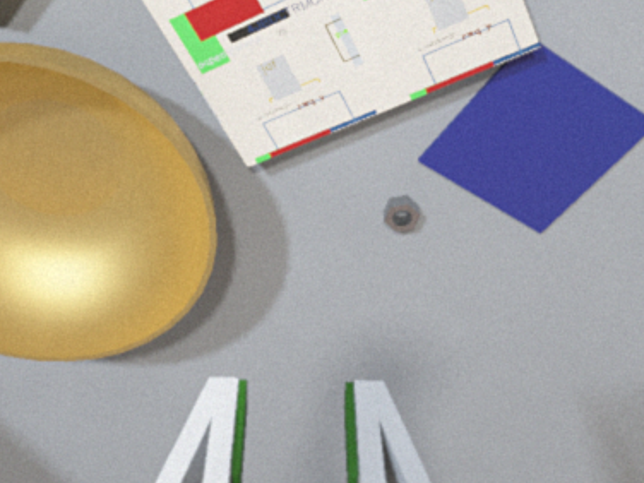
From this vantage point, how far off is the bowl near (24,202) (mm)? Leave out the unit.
458

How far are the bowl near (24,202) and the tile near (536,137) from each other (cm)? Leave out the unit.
25.7

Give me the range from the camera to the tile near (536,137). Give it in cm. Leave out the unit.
43.8

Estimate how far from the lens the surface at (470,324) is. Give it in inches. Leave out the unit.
20.4

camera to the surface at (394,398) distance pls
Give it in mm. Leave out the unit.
557

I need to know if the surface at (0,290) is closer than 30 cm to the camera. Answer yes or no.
No

